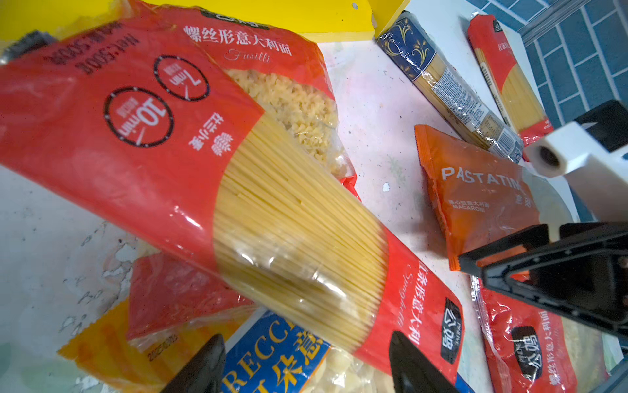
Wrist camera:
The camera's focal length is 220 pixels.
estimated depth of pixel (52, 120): 7 centimetres
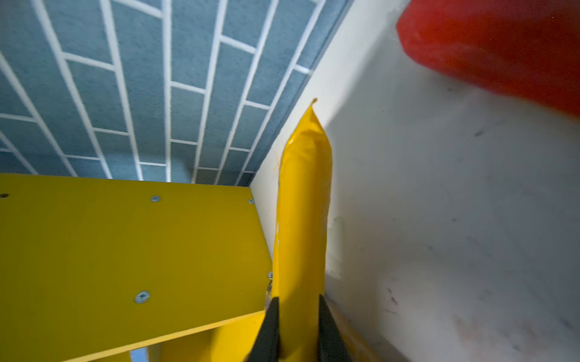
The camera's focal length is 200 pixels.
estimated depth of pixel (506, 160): 9 centimetres
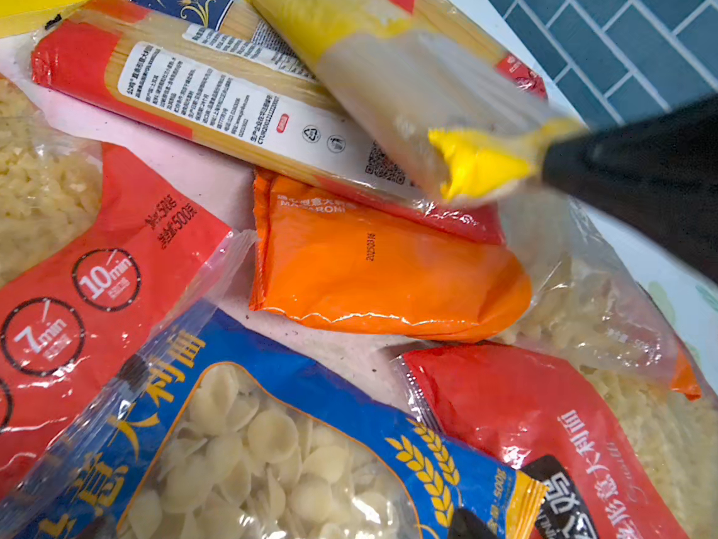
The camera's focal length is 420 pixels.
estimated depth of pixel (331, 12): 26 centimetres
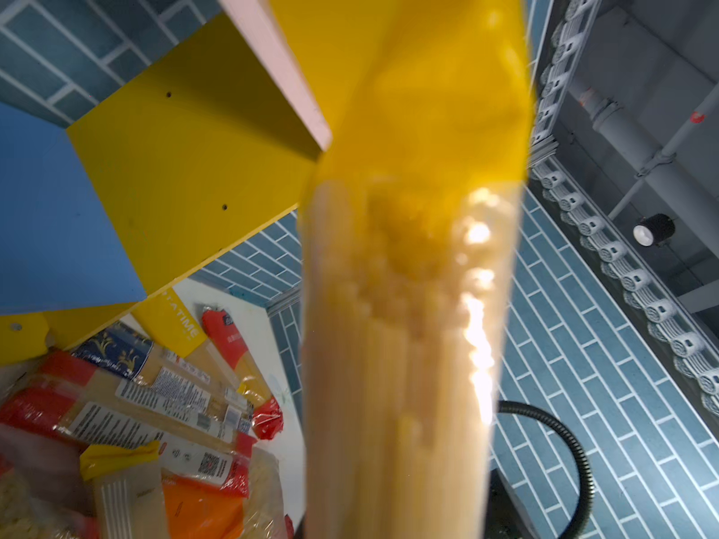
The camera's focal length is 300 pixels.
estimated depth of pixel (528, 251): 78 centimetres
